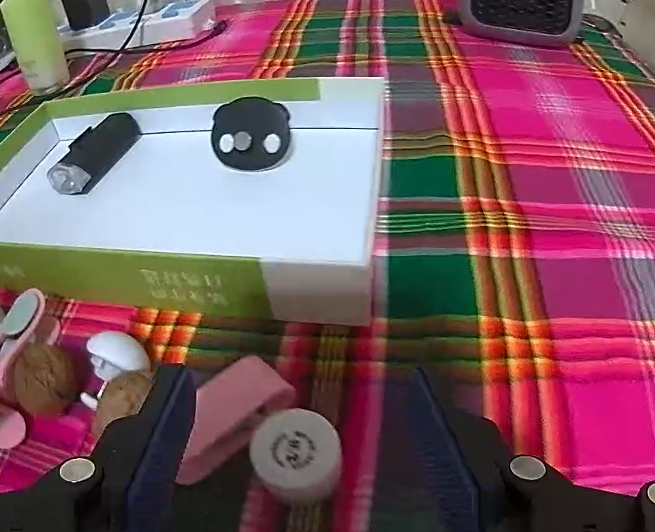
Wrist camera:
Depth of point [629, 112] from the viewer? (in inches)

11.6 inches

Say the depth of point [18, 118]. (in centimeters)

36.5 centimeters

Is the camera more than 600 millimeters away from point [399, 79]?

no

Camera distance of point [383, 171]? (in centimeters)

25.4 centimeters

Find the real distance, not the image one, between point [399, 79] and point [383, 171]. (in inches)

4.5 inches

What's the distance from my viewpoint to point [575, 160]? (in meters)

0.253 meters

